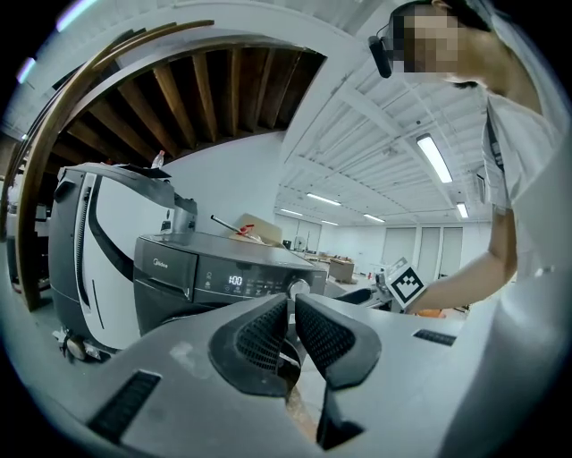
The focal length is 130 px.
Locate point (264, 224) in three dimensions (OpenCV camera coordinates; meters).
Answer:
(-0.297, -0.046, 1.751)

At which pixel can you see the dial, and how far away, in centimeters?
(298, 289), 36.0 centimeters

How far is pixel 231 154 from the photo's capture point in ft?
5.147

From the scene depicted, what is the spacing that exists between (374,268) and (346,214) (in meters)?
2.424

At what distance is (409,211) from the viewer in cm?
351.8

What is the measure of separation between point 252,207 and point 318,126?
4.913ft

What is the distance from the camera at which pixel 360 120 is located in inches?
52.53

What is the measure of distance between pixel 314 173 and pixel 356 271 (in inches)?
167.75

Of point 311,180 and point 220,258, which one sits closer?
point 220,258

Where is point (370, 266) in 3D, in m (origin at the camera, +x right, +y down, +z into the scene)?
(3.279, 1.496, 4.774)

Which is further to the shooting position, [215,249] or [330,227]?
[330,227]

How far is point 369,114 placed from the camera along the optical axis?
1053 millimetres

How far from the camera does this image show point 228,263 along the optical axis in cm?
31.3

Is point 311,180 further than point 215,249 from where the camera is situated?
Yes

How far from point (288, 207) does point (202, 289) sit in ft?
16.513

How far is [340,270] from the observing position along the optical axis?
12.915 ft

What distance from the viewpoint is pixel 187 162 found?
135.7 centimetres

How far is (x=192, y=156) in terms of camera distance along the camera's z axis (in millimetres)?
1373
